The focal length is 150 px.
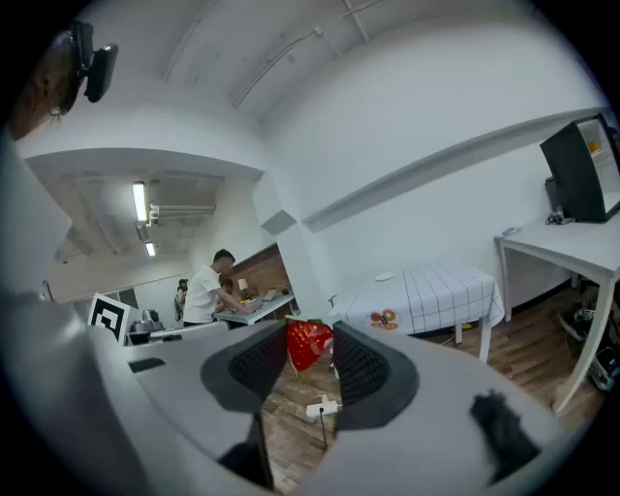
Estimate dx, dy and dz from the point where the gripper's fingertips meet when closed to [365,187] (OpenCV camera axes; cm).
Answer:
(44.2, -53.7, 99.9)

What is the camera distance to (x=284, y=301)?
1560mm

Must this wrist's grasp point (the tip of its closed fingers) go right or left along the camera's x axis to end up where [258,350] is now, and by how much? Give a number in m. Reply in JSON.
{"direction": "left", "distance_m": 0.024}

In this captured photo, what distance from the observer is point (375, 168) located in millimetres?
999

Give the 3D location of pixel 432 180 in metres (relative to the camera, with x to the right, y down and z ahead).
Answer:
(0.933, -0.515, 0.890)

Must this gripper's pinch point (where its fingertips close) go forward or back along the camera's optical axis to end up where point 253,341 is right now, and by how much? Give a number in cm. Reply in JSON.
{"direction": "back", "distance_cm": 3.6}

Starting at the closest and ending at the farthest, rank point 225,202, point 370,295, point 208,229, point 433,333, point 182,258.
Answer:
point 370,295 < point 433,333 < point 225,202 < point 208,229 < point 182,258

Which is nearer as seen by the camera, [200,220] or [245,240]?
[245,240]

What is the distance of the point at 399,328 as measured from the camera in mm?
553

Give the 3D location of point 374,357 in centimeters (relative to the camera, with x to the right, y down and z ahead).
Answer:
(3.2, 5.7, 6.1)

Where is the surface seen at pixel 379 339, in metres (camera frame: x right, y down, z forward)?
(0.039, 0.054, 0.072)

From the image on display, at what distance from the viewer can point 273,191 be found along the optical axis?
1.385 metres

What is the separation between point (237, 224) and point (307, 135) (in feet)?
5.528

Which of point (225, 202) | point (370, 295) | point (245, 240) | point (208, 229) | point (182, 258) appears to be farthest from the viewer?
point (182, 258)

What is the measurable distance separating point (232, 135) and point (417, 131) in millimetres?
1766

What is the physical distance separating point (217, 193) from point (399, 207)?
3.138 m

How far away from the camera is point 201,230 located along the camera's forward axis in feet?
10.773

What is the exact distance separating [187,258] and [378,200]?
6.034 meters

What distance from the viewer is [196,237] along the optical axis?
365.4 centimetres

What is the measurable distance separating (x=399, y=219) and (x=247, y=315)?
64.19 inches

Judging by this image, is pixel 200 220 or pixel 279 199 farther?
pixel 200 220

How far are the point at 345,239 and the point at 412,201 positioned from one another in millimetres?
669

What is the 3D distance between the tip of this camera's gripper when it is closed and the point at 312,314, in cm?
153.3

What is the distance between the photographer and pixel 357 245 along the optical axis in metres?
1.309

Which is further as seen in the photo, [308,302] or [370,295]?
[308,302]

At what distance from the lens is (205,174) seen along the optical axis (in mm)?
2137

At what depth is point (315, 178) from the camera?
51.26 inches
